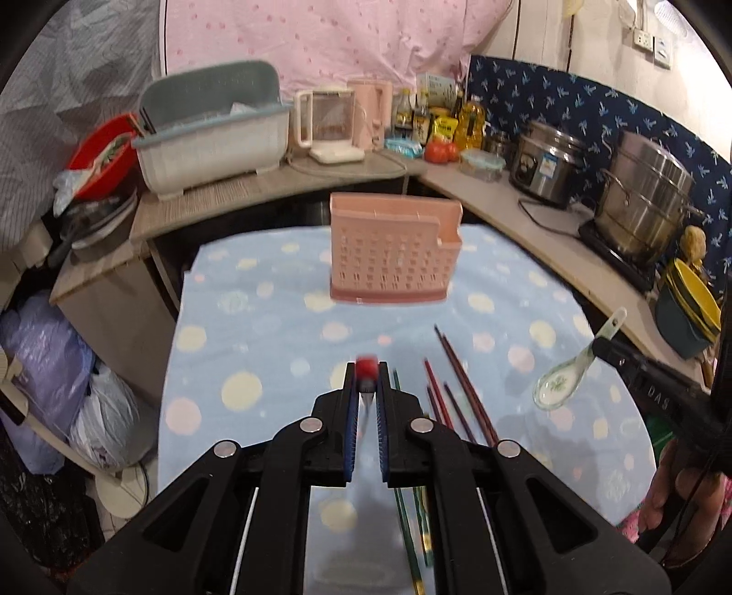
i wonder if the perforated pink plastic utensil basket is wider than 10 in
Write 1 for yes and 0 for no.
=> 0
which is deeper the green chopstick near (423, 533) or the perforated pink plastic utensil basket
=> perforated pink plastic utensil basket
